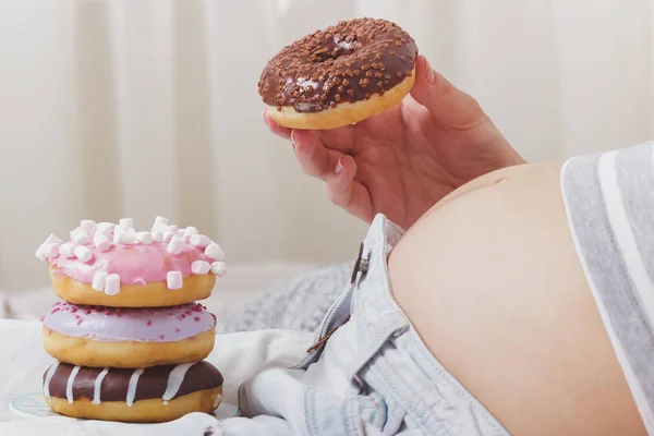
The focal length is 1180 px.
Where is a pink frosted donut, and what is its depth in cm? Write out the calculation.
Location: (132, 265)
Edge pixels: (36, 254), (223, 265)
Apparent size = √((223 - 36)² + (265 - 254)²) = 187 px
Physical size ≈ 9.4 cm
Depth = focal length × physical size / apparent size = 1180 × 9.4 / 187 = 59.3 cm
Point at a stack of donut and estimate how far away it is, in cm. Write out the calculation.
Location: (132, 322)
Edge pixels: (130, 219), (130, 420)
Apparent size = 420 - 219 = 201 px
Physical size ≈ 10.0 cm
Depth = focal length × physical size / apparent size = 1180 × 10.0 / 201 = 58.7 cm
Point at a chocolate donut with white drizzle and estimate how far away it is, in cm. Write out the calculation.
Location: (132, 390)
Edge pixels: (45, 392), (221, 390)
Apparent size = √((221 - 45)² + (392 - 390)²) = 176 px
Physical size ≈ 8.8 cm
Depth = focal length × physical size / apparent size = 1180 × 8.8 / 176 = 59.0 cm
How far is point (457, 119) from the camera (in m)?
0.75
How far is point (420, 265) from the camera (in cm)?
58.9
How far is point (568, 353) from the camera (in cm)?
52.3
